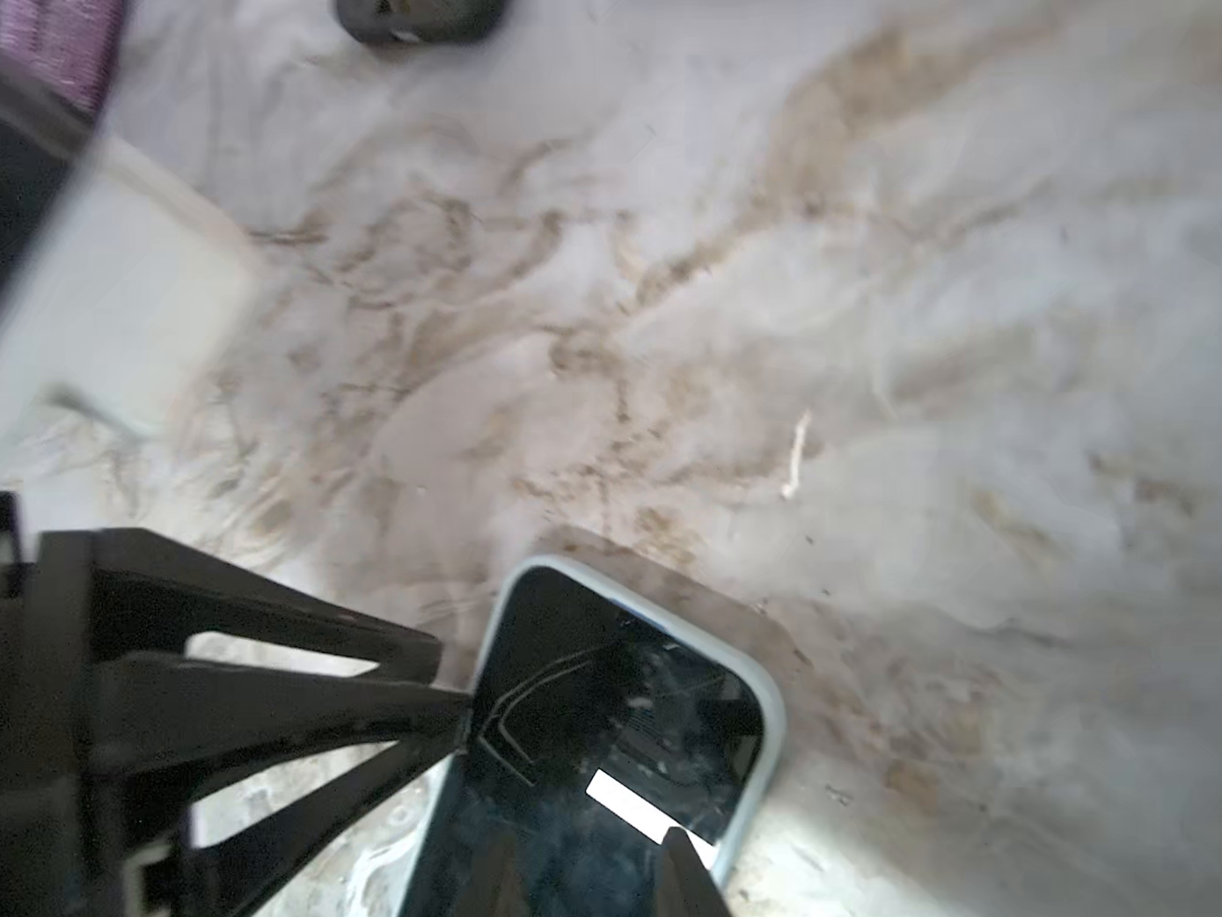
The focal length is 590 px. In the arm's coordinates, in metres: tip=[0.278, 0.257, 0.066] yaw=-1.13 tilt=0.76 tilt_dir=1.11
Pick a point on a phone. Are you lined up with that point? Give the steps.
Phone: pixel (626, 718)
Going straight down, the gripper lands at: (675, 787)
Gap right in the image ~ -0.011 m
Gap up in the image ~ 0.013 m
Image right, in the arm's axes = (cos(yaw), sin(yaw)) = (cos(-1.13), sin(-1.13)) = (0.427, -0.904)
Image up, in the arm's axes = (-sin(yaw), cos(yaw)) = (0.904, 0.427)
Move = gap right * image right + gap up * image up = -0.011 * (0.427, -0.904) + 0.013 * (0.904, 0.427) = (0.007, 0.015) m
Goal = tip + move = (0.278, 0.257) + (0.007, 0.015) = (0.285, 0.272) m
Distance to move = sqrt(0.007**2 + 0.015**2) = 0.017 m
Lined up (within 0.02 m)? 0.017 < 0.02, so yes
